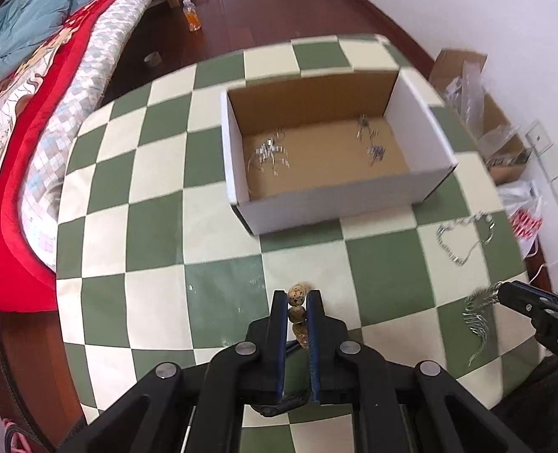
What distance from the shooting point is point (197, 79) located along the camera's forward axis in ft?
1.065

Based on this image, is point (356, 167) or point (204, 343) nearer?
point (204, 343)

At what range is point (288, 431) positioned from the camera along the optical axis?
0.583 feet

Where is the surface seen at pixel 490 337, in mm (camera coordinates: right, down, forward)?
(217, 115, 182)

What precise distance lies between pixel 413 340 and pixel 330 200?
148mm

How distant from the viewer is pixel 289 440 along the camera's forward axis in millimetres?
174

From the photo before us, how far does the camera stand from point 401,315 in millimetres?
203

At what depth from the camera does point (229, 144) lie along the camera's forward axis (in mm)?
189

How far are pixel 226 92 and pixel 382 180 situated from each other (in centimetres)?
15.7

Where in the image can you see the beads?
(296, 296)

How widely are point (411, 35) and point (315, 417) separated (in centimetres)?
145.1

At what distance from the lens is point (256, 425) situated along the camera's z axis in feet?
0.596

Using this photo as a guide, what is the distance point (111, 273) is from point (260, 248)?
0.564ft

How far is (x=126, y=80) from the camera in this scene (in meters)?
1.044

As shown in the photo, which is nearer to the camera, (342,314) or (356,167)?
(342,314)

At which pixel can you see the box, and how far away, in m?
(335, 206), 0.209 m

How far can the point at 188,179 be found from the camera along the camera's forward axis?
0.875 ft

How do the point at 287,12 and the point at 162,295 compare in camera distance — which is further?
the point at 287,12

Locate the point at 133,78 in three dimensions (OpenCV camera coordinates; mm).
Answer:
(-779, -776, 1039)
